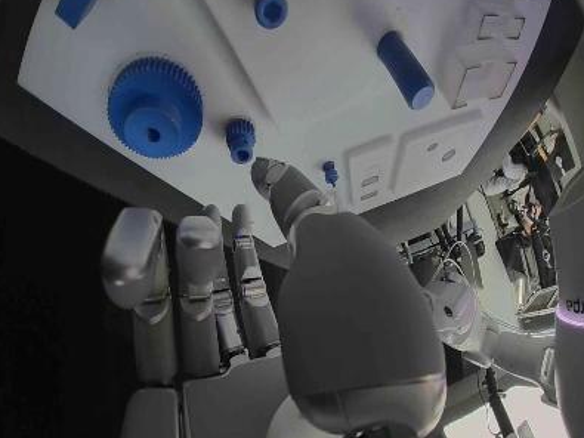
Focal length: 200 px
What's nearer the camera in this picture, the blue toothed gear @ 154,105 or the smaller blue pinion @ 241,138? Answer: The blue toothed gear
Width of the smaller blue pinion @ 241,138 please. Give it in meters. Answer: 0.019 meters
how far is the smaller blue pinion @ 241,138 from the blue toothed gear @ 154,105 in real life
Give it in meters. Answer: 0.058 meters
